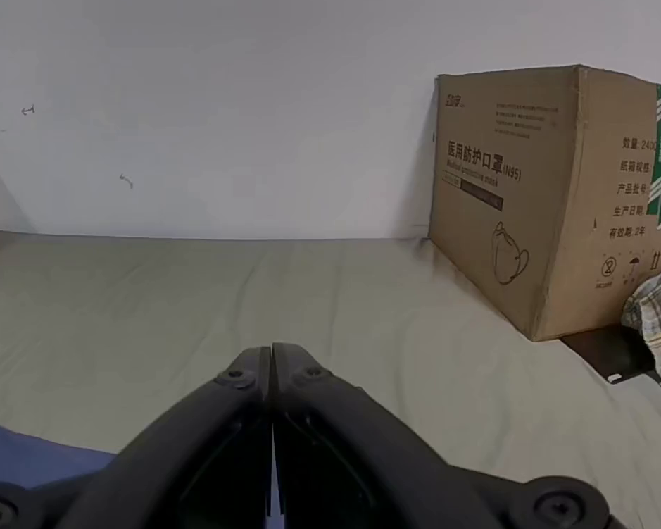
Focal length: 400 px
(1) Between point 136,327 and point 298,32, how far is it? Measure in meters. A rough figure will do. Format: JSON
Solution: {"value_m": 0.85}
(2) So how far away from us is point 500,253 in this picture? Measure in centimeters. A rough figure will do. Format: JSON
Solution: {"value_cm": 83}
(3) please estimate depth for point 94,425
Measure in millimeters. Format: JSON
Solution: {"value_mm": 450}
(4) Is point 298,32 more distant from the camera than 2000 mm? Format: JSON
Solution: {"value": false}
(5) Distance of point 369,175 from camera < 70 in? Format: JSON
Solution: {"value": true}
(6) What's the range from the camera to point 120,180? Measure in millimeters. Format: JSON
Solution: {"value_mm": 1050}
